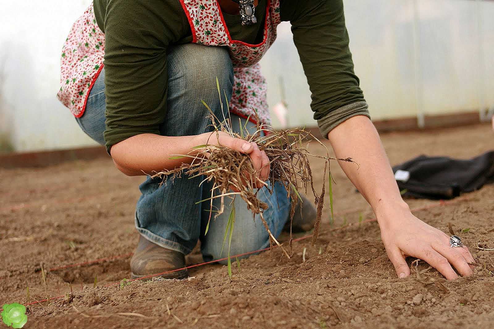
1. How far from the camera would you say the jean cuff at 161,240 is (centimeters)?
approx. 144.3 cm
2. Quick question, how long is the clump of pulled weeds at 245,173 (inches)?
approx. 13.9 in
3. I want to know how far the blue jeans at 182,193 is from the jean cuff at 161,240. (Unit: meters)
approx. 0.112 m
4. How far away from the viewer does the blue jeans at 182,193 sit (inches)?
approx. 56.6 in
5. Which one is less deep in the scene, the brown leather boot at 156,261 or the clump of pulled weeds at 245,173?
the clump of pulled weeds
